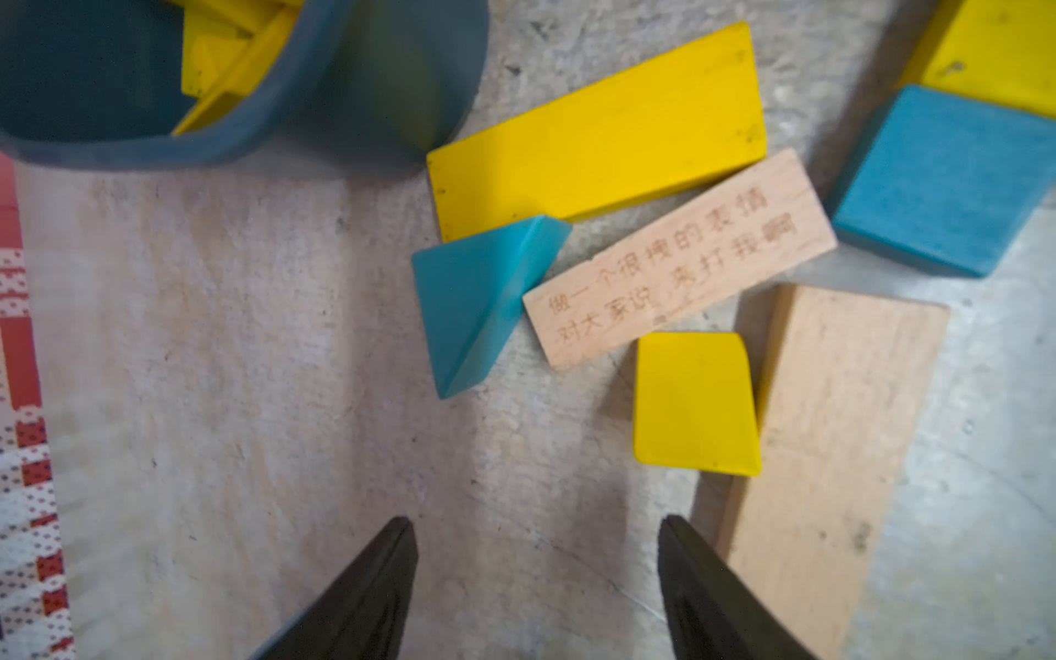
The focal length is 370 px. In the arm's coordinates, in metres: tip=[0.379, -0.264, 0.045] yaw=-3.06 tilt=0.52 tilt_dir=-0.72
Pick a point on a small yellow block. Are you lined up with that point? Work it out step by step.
Small yellow block: at (693, 403)
Going straight down, the gripper lands at: (571, 472)
Error right in the picture ≈ 0.037 m
Error up in the picture ≈ 0.031 m
Picture right, in the arm's axes = (cos(yaw), sin(yaw)) = (cos(-3.06), sin(-3.06)) = (-0.997, -0.082)
Picture up, in the arm's axes = (-sin(yaw), cos(yaw)) = (0.082, -0.997)
Move = error right * picture right + error up * picture up = 0.037 * (-0.997, -0.082) + 0.031 * (0.082, -0.997) = (-0.034, -0.034) m
New position = tip + move = (0.379, -0.264) + (-0.034, -0.034) = (0.345, -0.298) m
Length of the move = sqrt((-0.034)^2 + (-0.034)^2) = 0.048 m
Lined up (within 0.02 m)? 0.048 >= 0.02, so no
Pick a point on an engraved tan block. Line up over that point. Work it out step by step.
Engraved tan block: at (680, 256)
Going straight down, the gripper lands at: (571, 472)
Error right in the picture ≈ 0.033 m
Error up in the picture ≈ 0.067 m
Picture right, in the arm's axes = (cos(yaw), sin(yaw)) = (cos(-3.06), sin(-3.06)) = (-0.997, -0.082)
Picture up, in the arm's axes = (-sin(yaw), cos(yaw)) = (0.082, -0.997)
Move = error right * picture right + error up * picture up = 0.033 * (-0.997, -0.082) + 0.067 * (0.082, -0.997) = (-0.027, -0.070) m
New position = tip + move = (0.379, -0.264) + (-0.027, -0.070) = (0.352, -0.334) m
Length of the move = sqrt((-0.027)^2 + (-0.070)^2) = 0.075 m
Lined up before the move (within 0.02 m)? 0.075 >= 0.02, so no
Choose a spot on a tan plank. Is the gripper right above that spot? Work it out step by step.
Tan plank: at (829, 446)
Going straight down, the gripper lands at: (571, 472)
Error right in the picture ≈ 0.066 m
Error up in the picture ≈ 0.024 m
Picture right, in the arm's axes = (cos(yaw), sin(yaw)) = (cos(-3.06), sin(-3.06)) = (-0.997, -0.082)
Picture up, in the arm's axes = (-sin(yaw), cos(yaw)) = (0.082, -0.997)
Move = error right * picture right + error up * picture up = 0.066 * (-0.997, -0.082) + 0.024 * (0.082, -0.997) = (-0.064, -0.029) m
New position = tip + move = (0.379, -0.264) + (-0.064, -0.029) = (0.315, -0.293) m
Length of the move = sqrt((-0.064)^2 + (-0.029)^2) = 0.070 m
Lined up (within 0.02 m)? 0.070 >= 0.02, so no
